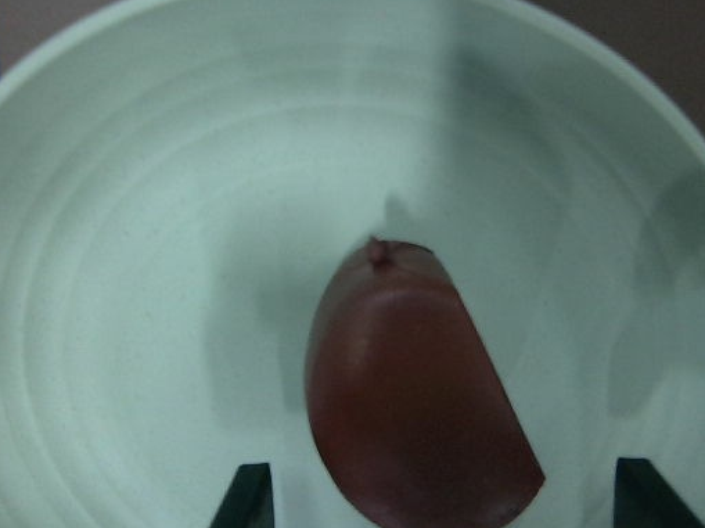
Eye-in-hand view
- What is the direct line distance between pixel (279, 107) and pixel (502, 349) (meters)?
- Around 0.081 m, point to point.
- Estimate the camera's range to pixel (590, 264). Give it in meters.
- Maybe 0.151 m.
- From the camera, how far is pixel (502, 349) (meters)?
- 0.163 m.
